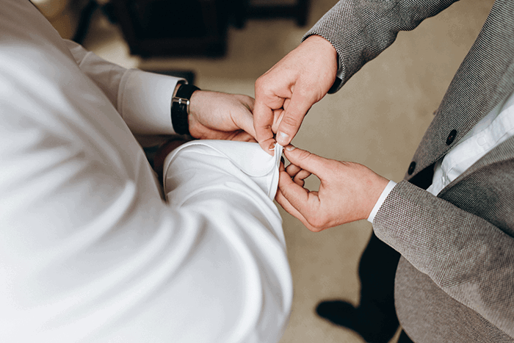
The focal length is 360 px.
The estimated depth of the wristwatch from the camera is 46 centimeters.
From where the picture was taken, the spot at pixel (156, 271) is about 25 centimeters away.
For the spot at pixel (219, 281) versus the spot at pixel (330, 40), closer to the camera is the spot at pixel (219, 281).
